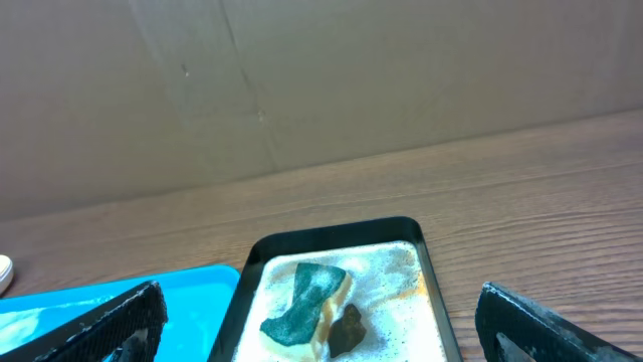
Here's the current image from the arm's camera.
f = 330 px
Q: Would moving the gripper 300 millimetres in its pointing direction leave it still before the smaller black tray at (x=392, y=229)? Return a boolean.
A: False
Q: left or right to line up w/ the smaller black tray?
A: Right
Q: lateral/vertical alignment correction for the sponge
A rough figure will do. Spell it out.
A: Left by twenty-one millimetres, down by one hundred fifty-two millimetres
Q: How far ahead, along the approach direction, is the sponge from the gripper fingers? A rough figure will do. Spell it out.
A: One hundred seventeen millimetres
